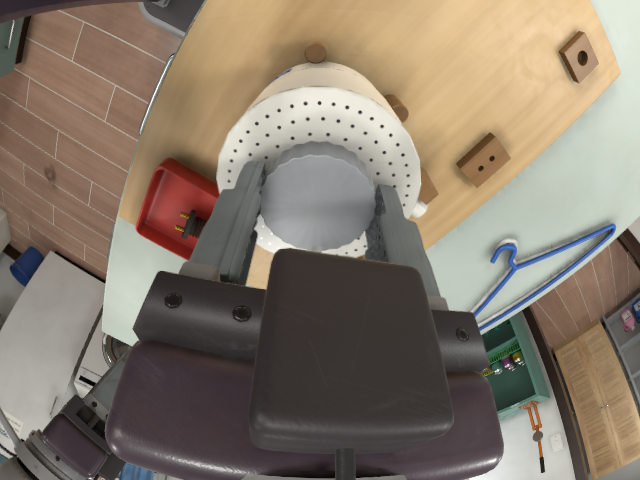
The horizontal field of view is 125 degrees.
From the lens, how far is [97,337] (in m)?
1.45

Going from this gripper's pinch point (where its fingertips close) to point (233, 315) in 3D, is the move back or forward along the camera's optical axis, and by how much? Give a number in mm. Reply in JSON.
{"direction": "back", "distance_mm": 90}

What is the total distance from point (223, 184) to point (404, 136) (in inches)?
3.91

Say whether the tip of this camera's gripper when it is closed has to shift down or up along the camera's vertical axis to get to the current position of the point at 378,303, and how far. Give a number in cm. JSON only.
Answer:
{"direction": "down", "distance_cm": 3.6}

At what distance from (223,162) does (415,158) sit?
0.329 feet

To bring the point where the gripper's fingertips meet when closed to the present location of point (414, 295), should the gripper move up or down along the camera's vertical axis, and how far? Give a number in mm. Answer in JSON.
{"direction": "down", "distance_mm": 35}

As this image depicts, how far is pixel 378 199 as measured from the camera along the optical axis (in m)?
0.15

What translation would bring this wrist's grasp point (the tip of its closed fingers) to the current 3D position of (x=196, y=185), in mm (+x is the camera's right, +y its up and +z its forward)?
(-120, 29, 111)

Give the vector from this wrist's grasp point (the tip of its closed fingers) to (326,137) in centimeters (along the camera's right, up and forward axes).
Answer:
(0.4, 2.5, -2.0)

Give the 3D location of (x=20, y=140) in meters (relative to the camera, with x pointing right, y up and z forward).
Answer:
(-1.777, 0.590, 1.020)

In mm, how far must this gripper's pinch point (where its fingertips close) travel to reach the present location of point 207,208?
198

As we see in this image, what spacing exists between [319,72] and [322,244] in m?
0.10

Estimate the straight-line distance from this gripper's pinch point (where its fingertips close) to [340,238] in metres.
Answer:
0.03

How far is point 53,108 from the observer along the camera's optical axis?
0.95m

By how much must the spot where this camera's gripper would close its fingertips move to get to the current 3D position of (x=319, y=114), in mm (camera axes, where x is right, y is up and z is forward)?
(1, 34, -27)

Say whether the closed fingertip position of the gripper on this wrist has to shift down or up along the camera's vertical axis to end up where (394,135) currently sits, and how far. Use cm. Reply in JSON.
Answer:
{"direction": "up", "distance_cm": 2.6}

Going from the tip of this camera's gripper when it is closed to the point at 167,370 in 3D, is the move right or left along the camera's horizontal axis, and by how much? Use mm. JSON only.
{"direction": "left", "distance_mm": 31}

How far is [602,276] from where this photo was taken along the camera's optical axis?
178.8 cm

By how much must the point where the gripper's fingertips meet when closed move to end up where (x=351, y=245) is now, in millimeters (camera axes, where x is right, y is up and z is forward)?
(21, -28, 28)

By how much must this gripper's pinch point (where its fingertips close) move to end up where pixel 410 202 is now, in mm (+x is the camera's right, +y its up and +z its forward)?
(52, -3, 5)
